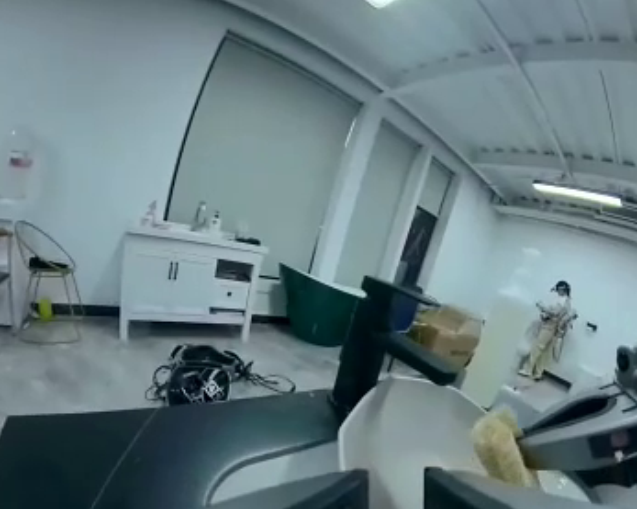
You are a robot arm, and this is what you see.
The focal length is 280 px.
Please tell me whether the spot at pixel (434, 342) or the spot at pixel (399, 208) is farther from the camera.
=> spot at pixel (399, 208)
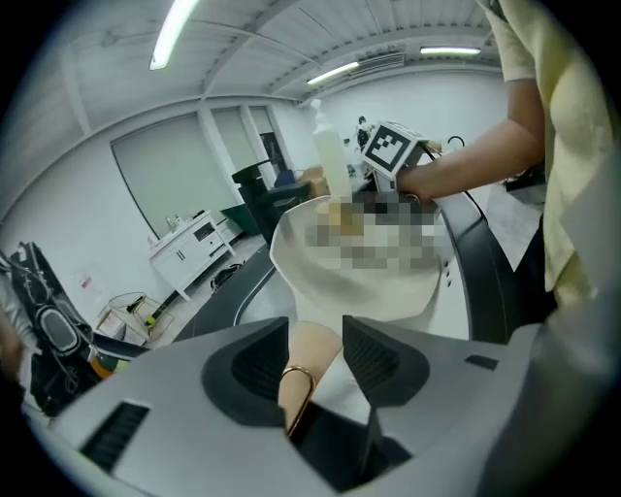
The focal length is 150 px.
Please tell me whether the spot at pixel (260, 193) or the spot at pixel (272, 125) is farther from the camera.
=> spot at pixel (272, 125)
